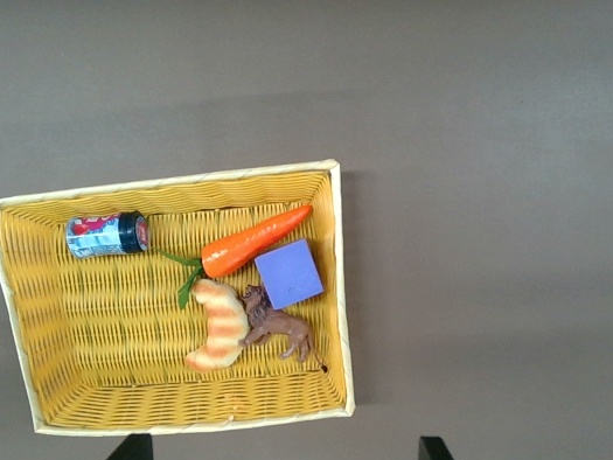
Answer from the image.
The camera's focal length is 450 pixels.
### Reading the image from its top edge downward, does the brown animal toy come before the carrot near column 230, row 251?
no

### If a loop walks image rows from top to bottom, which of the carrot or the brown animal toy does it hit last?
the brown animal toy

